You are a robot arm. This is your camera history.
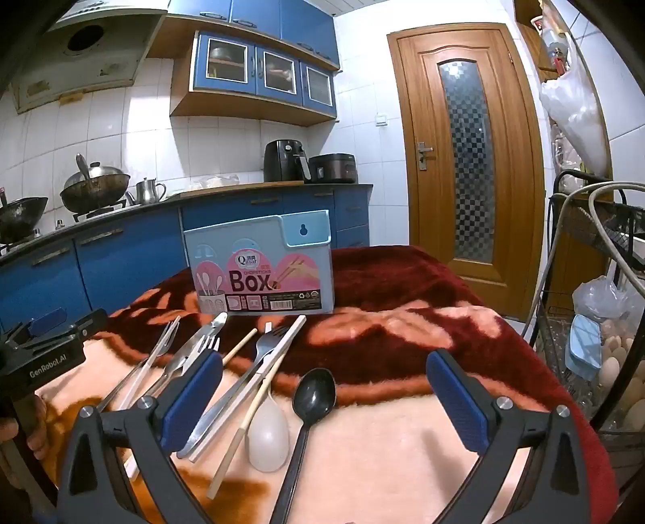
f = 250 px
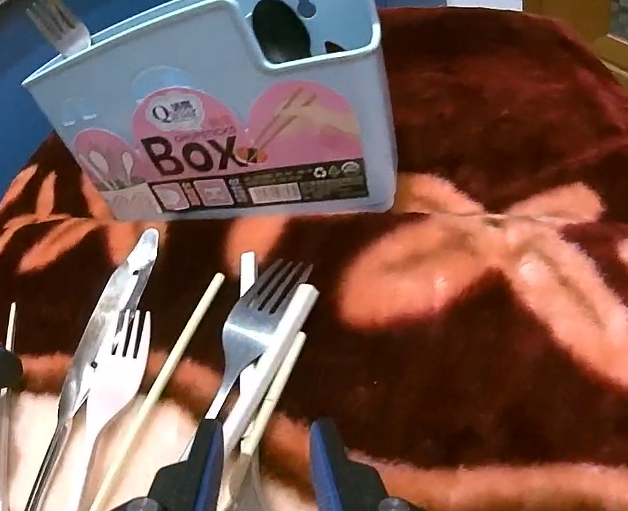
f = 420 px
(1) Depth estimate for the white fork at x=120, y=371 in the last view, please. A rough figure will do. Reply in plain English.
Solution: I'd estimate 173 mm.
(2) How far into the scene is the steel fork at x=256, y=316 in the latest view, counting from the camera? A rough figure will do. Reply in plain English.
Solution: Depth: 169 mm.
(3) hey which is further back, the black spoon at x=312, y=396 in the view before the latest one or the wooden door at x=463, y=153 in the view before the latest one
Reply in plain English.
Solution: The wooden door, by depth.
